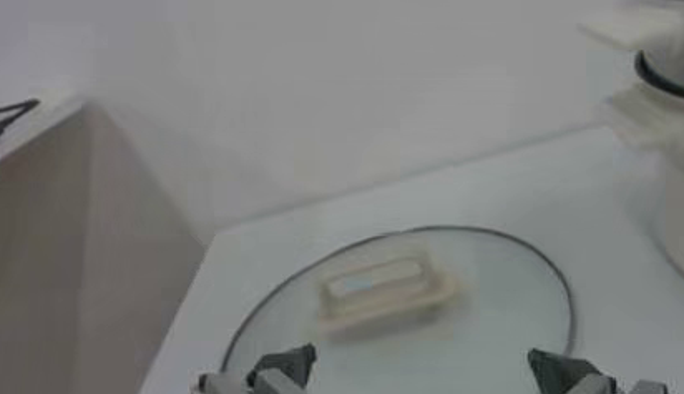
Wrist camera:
> Along the viewing direction, how far away is pixel column 600, row 92? Use m. Answer in JSON.
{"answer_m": 0.612}
> Which one is closer up, pixel column 395, row 369 or pixel column 145, row 351? Answer in JSON.
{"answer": "pixel column 395, row 369"}
> Which one is closer to the lens, pixel column 307, row 271 or pixel column 125, row 285, in this image? Answer in JSON.
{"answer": "pixel column 307, row 271"}
